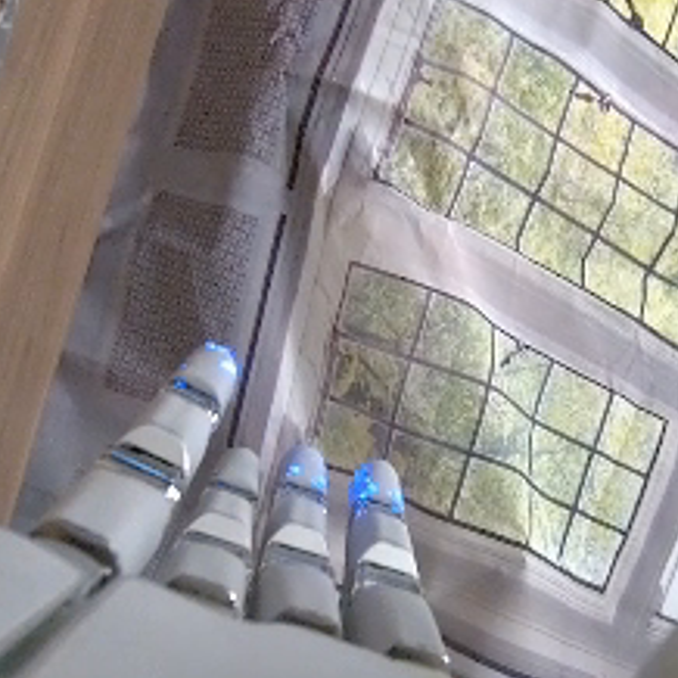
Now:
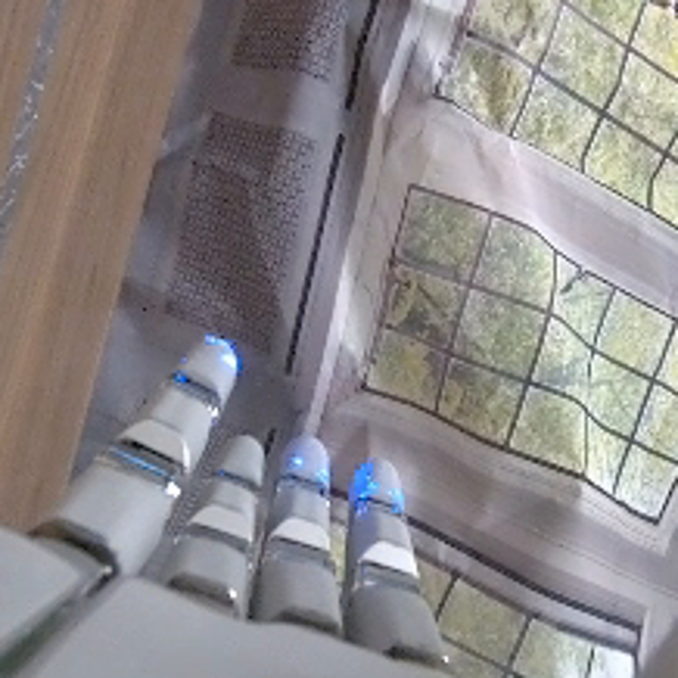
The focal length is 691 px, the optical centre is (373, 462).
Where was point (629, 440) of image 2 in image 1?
[572, 508]
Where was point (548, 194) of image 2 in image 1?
[486, 272]
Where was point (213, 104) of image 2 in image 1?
[155, 183]
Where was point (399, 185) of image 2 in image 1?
[341, 262]
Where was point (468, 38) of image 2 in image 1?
[404, 126]
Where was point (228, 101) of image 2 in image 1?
[171, 180]
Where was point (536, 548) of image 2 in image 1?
[482, 620]
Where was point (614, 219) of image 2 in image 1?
[550, 296]
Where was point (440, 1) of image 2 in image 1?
[377, 91]
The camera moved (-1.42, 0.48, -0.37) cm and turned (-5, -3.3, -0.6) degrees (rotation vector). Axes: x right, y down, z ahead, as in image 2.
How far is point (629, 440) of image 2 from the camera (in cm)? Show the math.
Match in image 1: (572, 508)
Lens distortion: small
With the camera's turn undone = (572, 508) rotated by (5, 3.3, 0.6) degrees = (615, 450)
Parallax in x = 615 − 629 = -14 px
Pixels from centre = 615 − 373 = 242 px
Depth = (focal length × move right − pixels from centre × move ahead) ÷ parallax = (691 × (-1.42) − 242 × (-0.37)) ÷ (-14) = (-981.22 − (-89.54)) ÷ (-14) = -891.68 ÷ (-14) = 63.7 cm
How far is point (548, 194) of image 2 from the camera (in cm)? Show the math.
Match in image 1: (486, 272)
Lens distortion: small, but non-square pixels can throw off triangulation
Depth by eye ≈ 57.0 cm
